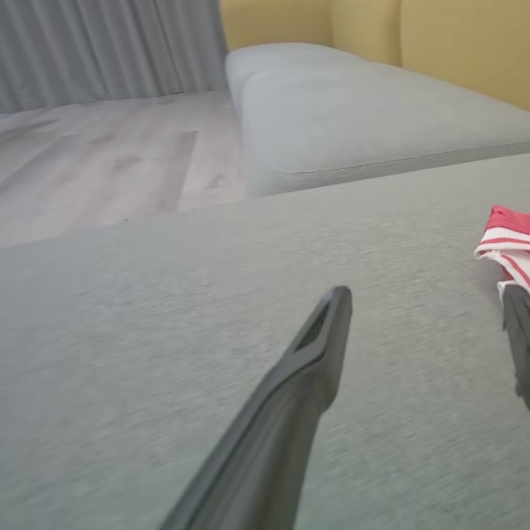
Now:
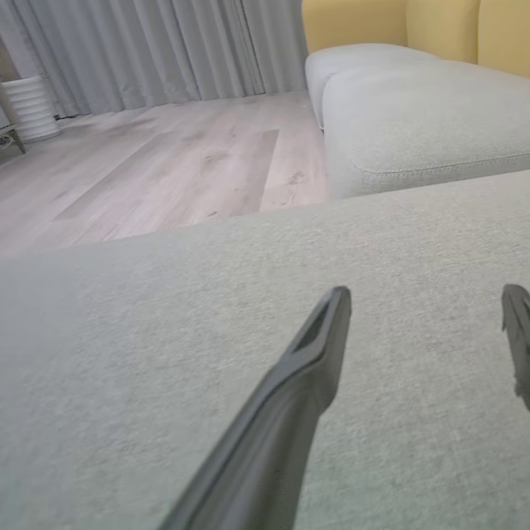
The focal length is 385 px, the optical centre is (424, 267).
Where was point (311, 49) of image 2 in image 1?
[232, 47]
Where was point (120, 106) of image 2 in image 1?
[16, 106]
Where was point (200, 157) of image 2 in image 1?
[109, 161]
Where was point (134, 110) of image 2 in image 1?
[32, 111]
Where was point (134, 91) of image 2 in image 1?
[31, 91]
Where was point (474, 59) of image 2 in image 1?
[398, 61]
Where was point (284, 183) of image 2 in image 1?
[204, 187]
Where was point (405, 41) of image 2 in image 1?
[331, 42]
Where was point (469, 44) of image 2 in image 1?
[392, 46]
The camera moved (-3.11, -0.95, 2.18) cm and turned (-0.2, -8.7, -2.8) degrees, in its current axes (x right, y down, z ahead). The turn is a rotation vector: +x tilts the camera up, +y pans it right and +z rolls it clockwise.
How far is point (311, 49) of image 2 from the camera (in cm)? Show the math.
Same point in image 1: (232, 47)
Lens distortion: small
Without the rotation = (232, 47) rotated by (0.2, 8.7, 2.8) degrees = (310, 51)
Disparity in y = 51 − 49 = 2 px, too small to triangulate
Depth ≈ 246.5 cm
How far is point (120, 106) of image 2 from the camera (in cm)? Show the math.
Same point in image 1: (16, 106)
Lens distortion: too large to triangulate
Depth ≈ 292.1 cm
